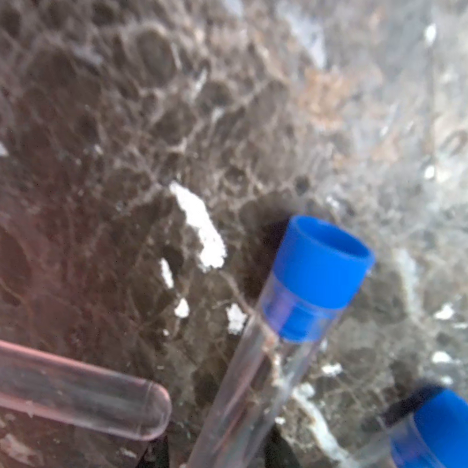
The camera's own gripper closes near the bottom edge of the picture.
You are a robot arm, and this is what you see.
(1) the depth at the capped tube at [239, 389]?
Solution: 82 mm
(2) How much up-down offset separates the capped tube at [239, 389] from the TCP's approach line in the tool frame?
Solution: up 25 mm
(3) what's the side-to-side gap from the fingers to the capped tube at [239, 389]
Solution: right 7 mm
